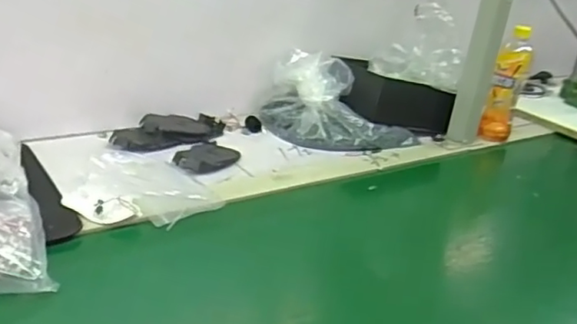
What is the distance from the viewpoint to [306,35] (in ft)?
3.66

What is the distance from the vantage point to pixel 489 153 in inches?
44.26

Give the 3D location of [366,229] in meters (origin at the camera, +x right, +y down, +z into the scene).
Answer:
(0.135, 0.117, 1.004)

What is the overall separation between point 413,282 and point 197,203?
432mm

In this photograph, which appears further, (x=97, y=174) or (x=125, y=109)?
(x=125, y=109)

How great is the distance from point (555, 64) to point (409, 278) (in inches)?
36.54

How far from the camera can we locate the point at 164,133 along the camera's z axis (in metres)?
0.95

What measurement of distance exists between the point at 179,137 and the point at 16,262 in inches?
16.80

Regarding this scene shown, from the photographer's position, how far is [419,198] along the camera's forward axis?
3.432 feet

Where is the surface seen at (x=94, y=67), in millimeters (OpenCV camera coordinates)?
(-331, -162, 997)

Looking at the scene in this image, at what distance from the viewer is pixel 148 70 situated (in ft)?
3.41

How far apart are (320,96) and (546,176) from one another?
1.824 feet

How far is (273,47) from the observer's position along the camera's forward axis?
1101mm

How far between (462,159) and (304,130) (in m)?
0.32

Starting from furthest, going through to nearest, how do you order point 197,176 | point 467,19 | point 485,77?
point 467,19, point 485,77, point 197,176

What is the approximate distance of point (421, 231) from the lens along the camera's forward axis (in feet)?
3.38

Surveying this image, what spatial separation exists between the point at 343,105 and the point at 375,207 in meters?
0.20

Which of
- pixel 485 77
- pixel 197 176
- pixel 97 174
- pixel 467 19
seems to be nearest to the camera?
pixel 97 174

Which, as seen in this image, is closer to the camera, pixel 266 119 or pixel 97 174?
pixel 97 174

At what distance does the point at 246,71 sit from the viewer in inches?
43.03

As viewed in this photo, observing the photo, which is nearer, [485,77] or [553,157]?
[485,77]

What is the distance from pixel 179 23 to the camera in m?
1.04

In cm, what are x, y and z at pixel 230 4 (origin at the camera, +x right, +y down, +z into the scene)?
(-10.7, -28.9, 106.8)
